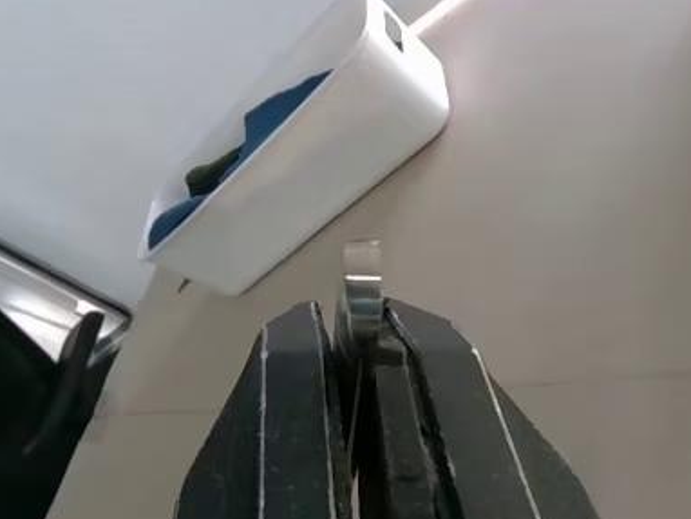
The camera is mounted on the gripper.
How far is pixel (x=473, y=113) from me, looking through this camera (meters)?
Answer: 0.461m.
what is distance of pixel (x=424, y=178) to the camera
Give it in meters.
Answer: 0.465m.
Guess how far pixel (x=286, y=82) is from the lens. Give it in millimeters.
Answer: 566mm.
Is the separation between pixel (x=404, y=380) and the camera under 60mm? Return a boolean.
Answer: False
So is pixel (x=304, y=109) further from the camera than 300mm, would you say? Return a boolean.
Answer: True
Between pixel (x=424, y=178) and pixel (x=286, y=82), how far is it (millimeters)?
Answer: 165mm.
